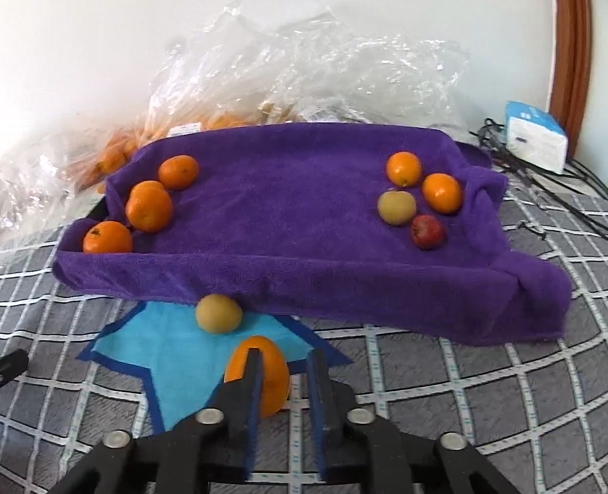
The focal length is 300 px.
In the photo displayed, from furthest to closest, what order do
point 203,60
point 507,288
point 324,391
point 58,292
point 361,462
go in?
point 203,60
point 58,292
point 507,288
point 324,391
point 361,462

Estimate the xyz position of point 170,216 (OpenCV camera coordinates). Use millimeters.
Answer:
(-110, -28, 235)

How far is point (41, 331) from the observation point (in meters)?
0.169

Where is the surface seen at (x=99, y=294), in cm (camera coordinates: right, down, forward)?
(-15.6, 3.2, 19.3)

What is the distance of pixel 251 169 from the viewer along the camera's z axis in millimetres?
300

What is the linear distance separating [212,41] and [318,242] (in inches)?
12.17

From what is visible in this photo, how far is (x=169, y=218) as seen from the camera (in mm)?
235

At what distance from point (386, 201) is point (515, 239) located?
11.4cm

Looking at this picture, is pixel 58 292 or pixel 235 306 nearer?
pixel 235 306

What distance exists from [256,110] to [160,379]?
342 millimetres

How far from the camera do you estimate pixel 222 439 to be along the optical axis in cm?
6.6

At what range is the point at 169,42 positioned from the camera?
34.9 centimetres

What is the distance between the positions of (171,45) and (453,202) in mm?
433

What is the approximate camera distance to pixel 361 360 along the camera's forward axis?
15.0 centimetres

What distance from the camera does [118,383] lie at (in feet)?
0.464

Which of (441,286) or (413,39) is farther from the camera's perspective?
(413,39)

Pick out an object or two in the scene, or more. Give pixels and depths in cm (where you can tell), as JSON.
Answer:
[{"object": "purple towel", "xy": [304, 221], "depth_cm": 22.8}, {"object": "yellow-green fruit", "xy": [218, 313], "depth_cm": 15.7}, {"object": "orange", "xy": [268, 379]}]

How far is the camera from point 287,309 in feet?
0.556
